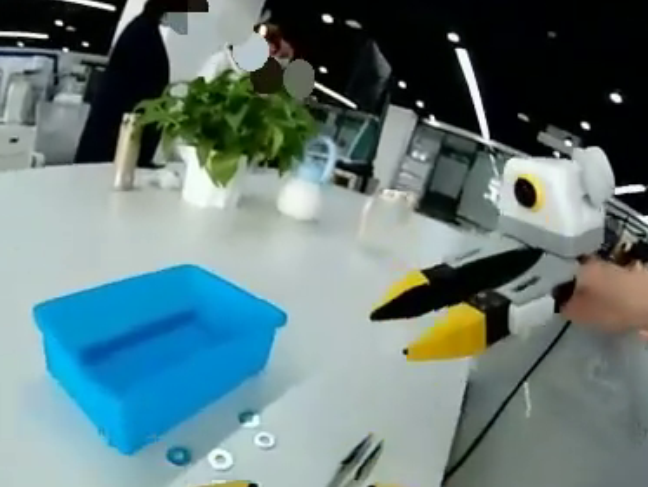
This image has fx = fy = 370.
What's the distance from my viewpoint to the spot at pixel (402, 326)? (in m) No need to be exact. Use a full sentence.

From where the picture was taken, the spot at pixel (402, 326) is about 0.46 m away.

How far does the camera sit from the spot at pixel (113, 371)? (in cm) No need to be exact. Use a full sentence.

The camera sees the spot at pixel (113, 371) at a depth of 23 cm.

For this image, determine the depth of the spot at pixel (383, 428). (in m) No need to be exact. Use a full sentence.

Looking through the camera, the spot at pixel (383, 428) is about 0.26 m away.

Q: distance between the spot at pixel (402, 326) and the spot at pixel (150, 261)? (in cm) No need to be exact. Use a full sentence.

The segment joining the spot at pixel (402, 326) and the spot at pixel (150, 261) has a length of 34 cm.

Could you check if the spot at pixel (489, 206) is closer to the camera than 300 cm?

nope

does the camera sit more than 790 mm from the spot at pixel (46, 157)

yep

